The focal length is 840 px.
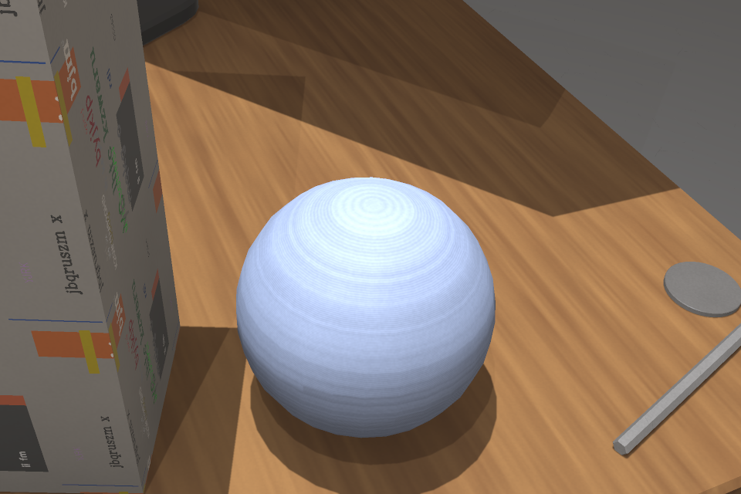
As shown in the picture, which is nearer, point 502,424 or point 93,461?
point 93,461

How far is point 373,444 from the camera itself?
0.225 meters

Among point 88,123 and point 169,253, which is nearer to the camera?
point 88,123

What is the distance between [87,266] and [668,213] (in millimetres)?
224

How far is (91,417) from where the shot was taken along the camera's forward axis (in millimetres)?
188

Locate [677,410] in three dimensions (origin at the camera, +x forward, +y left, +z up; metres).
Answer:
(0.239, -0.088, -0.047)

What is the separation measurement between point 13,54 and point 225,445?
12.5 centimetres

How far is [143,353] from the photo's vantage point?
20.3cm

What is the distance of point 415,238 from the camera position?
0.191m

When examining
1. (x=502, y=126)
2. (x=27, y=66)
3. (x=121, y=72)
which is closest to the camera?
(x=27, y=66)

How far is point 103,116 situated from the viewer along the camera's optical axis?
16.1cm

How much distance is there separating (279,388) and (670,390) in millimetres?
116

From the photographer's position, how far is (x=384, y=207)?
195 mm

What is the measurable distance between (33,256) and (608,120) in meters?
1.734

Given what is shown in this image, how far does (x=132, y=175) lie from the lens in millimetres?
186

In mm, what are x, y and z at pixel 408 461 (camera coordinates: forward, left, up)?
(221, -10, -57)

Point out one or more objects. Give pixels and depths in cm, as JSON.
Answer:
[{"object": "coin", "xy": [702, 289], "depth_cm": 27.6}]

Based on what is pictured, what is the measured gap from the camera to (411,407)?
195 millimetres
